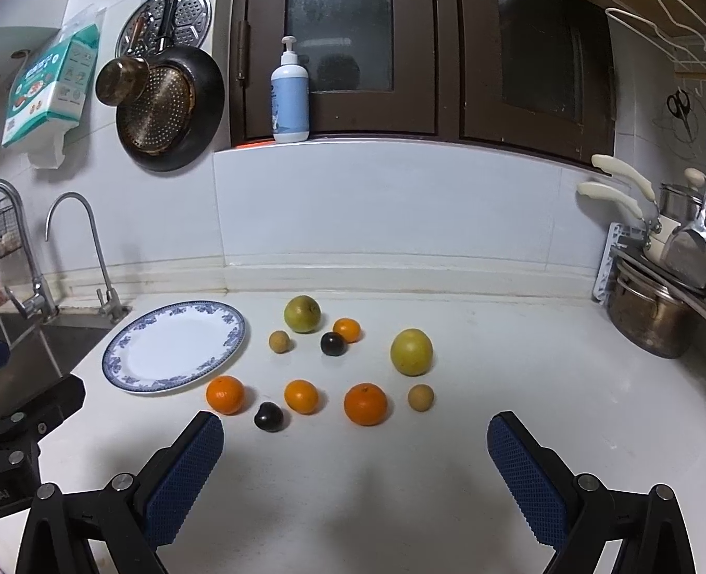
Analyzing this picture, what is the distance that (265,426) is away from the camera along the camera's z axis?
261mm

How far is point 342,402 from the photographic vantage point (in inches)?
12.14

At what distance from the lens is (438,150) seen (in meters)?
0.455

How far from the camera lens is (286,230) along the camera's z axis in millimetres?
519

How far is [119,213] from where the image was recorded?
507mm

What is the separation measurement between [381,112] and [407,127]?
0.165 feet

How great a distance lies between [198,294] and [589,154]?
81.5cm

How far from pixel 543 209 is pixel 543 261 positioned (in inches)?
3.86

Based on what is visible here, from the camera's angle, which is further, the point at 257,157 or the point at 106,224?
the point at 106,224

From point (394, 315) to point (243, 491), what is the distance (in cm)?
32.5

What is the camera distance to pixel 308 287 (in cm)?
54.3

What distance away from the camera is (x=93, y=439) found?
0.753 feet

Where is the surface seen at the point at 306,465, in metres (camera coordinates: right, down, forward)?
(-0.040, 0.149, 0.238)

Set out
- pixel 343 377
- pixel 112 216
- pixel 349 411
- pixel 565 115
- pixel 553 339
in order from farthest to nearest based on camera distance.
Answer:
1. pixel 112 216
2. pixel 565 115
3. pixel 553 339
4. pixel 343 377
5. pixel 349 411

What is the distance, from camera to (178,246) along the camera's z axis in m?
0.535

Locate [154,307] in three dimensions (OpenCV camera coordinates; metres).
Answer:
(-0.359, 0.029, 0.502)

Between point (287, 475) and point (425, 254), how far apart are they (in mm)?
405

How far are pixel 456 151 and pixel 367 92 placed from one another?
0.601 feet

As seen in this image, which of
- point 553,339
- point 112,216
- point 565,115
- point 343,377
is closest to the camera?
point 343,377

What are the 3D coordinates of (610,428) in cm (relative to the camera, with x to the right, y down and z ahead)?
(28.4, 14.6, 24.0)

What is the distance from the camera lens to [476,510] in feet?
0.625

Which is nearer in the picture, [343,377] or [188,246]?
[343,377]

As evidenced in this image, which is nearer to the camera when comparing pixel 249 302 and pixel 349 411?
pixel 349 411
